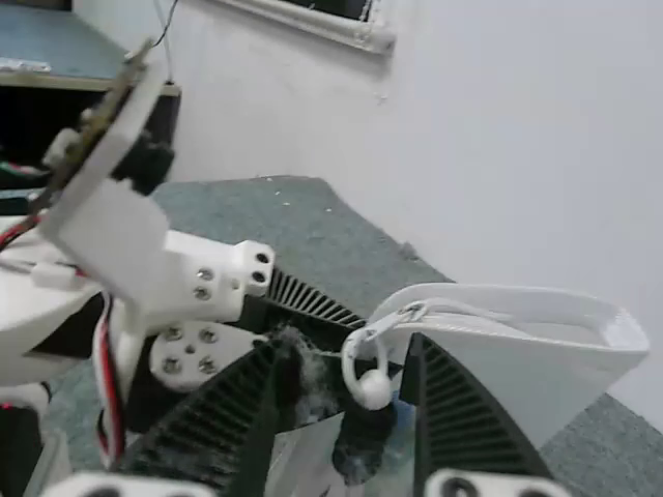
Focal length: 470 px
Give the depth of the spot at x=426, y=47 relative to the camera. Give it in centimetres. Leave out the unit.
63
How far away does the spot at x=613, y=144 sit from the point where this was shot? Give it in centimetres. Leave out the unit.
48
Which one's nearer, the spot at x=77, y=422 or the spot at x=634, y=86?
spot at x=77, y=422
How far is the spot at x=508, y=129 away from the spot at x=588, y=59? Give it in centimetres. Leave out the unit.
11
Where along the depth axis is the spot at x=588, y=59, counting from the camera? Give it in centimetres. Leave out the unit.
49
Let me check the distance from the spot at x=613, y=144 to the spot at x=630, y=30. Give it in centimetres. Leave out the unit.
11
